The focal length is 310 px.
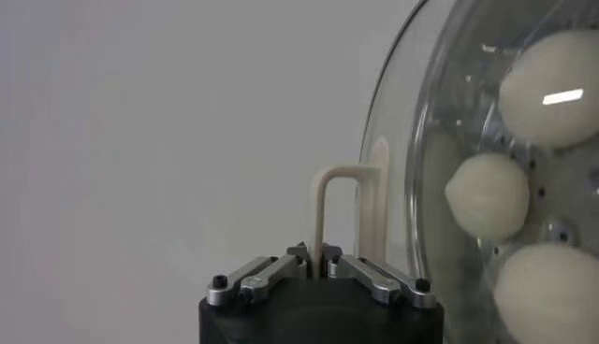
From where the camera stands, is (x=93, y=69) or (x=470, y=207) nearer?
(x=470, y=207)

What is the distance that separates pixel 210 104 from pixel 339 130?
226 millimetres

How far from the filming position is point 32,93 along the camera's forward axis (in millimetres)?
519

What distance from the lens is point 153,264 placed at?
535mm

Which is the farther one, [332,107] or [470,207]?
[332,107]

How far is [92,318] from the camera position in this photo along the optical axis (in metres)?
0.537

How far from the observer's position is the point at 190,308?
1.750 feet

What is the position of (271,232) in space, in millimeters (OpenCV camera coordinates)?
(-48, 95, 531)

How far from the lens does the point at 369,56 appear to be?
1.740 feet

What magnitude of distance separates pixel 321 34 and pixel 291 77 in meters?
0.090

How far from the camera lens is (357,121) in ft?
1.741

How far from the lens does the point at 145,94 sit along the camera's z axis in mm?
523

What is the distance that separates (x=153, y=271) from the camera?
21.07 inches

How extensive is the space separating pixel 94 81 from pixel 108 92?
0.095ft

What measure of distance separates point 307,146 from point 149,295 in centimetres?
37.9

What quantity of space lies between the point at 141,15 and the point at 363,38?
1.241 ft

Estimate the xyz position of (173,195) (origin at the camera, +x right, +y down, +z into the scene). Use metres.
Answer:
(-0.218, 0.032, 0.534)

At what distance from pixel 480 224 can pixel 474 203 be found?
21 mm

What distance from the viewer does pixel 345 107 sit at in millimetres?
530

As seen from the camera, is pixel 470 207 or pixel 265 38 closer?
pixel 470 207

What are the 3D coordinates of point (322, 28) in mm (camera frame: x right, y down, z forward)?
(39, -255, 527)
